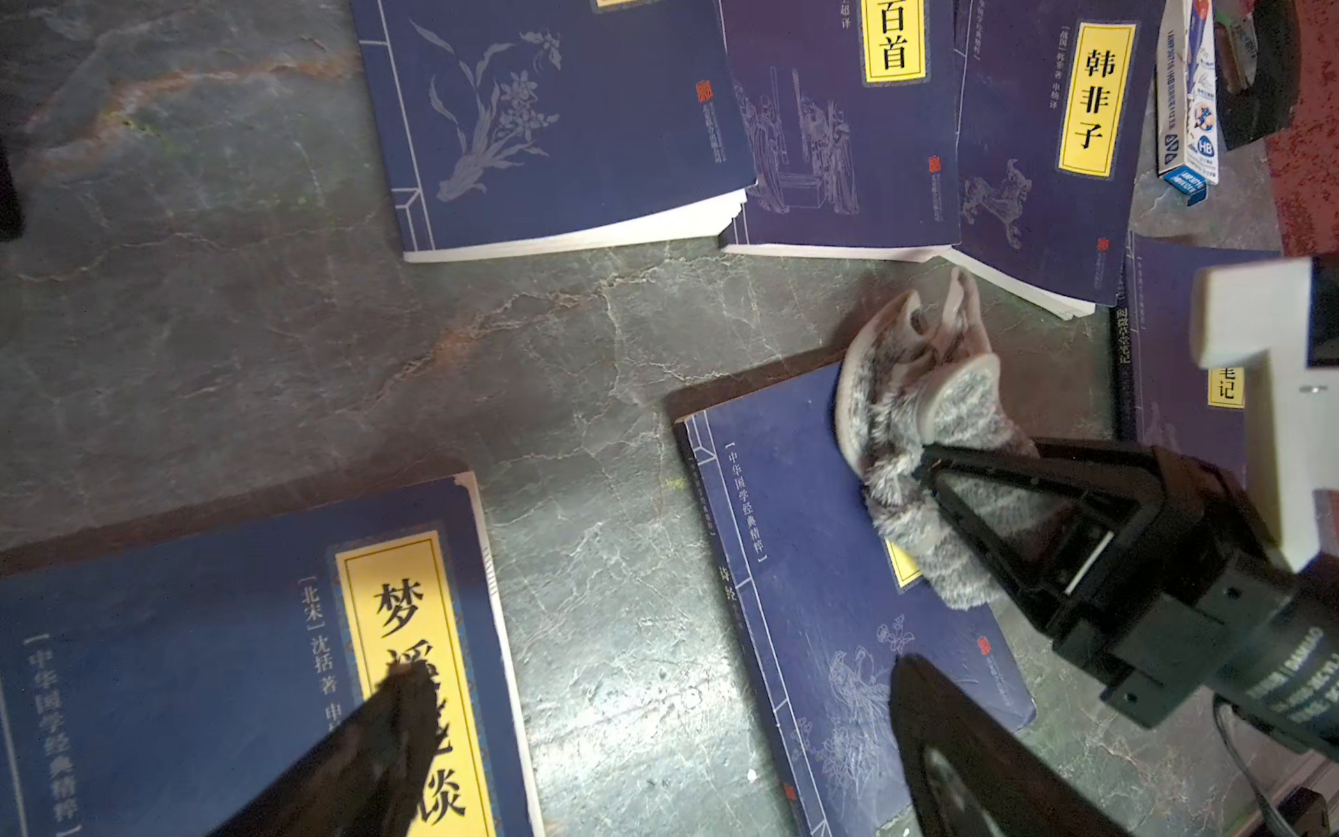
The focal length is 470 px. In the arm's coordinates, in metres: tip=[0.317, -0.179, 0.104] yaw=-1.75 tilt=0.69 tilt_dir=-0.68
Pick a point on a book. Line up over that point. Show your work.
Book: at (188, 658)
Where the gripper would land: (576, 584)
Gap right in the picture ≈ -0.110 m
Gap up in the picture ≈ -0.008 m
Picture right, in the arm's axes = (cos(yaw), sin(yaw)) = (cos(-1.75), sin(-1.75)) = (-0.178, -0.984)
Picture up, in the arm's axes = (-sin(yaw), cos(yaw)) = (0.984, -0.178)
Move = gap right × picture right + gap up × picture up = -0.110 × (-0.178, -0.984) + (-0.008) × (0.984, -0.178) = (0.012, 0.110) m
New position = tip + move = (0.317, -0.179) + (0.012, 0.110) = (0.329, -0.069) m
Length of the move = √(0.012² + 0.110²) = 0.111 m
Lined up before moving (within 0.02 m)? 0.111 ≥ 0.02, so no
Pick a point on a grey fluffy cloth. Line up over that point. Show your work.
Grey fluffy cloth: at (918, 385)
Where the gripper would land: (576, 584)
Gap right in the picture ≈ 0.146 m
Gap up in the picture ≈ 0.076 m
Picture right, in the arm's axes = (cos(yaw), sin(yaw)) = (cos(-1.75), sin(-1.75)) = (-0.178, -0.984)
Picture up, in the arm's axes = (-sin(yaw), cos(yaw)) = (0.984, -0.178)
Move = gap right × picture right + gap up × picture up = 0.146 × (-0.178, -0.984) + 0.076 × (0.984, -0.178) = (0.049, -0.157) m
New position = tip + move = (0.317, -0.179) + (0.049, -0.157) = (0.366, -0.336) m
Length of the move = √(0.049² + (-0.157)²) = 0.164 m
Lined up before moving (within 0.02 m)? 0.164 ≥ 0.02, so no
